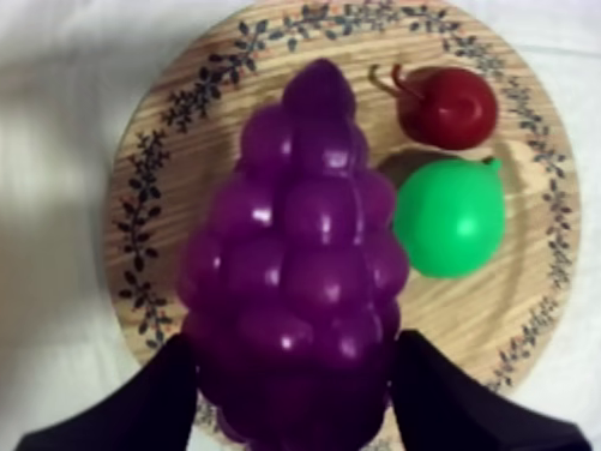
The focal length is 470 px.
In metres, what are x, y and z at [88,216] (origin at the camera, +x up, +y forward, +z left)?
(0.006, 0.265, 0.130)

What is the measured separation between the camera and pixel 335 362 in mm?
104

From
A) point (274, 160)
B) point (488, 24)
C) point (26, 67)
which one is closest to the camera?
point (274, 160)

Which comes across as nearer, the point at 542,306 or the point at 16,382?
the point at 16,382

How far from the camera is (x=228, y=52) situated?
25.3 cm

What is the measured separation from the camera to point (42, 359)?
272 mm

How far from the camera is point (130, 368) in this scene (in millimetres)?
280

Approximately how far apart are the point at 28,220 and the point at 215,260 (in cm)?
21.1

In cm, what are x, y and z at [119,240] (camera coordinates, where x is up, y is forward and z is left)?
(-0.9, 25.9, 10.7)

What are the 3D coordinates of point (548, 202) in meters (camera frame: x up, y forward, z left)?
(0.017, 0.296, -0.177)

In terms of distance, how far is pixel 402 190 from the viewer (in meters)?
0.259

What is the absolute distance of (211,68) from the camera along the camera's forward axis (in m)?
0.253

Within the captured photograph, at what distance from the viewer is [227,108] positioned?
260mm

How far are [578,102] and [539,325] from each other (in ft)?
0.569

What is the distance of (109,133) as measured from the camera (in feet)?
0.854

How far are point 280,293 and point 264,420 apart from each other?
0.033 meters

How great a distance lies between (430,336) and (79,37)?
303 mm

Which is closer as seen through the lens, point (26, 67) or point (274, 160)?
point (274, 160)

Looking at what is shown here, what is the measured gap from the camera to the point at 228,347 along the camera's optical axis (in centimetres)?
11.0

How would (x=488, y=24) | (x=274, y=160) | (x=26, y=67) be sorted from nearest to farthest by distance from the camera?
(x=274, y=160) → (x=26, y=67) → (x=488, y=24)

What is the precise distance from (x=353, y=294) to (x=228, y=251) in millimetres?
32

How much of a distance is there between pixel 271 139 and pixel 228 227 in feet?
0.078

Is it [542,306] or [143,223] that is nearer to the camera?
[143,223]
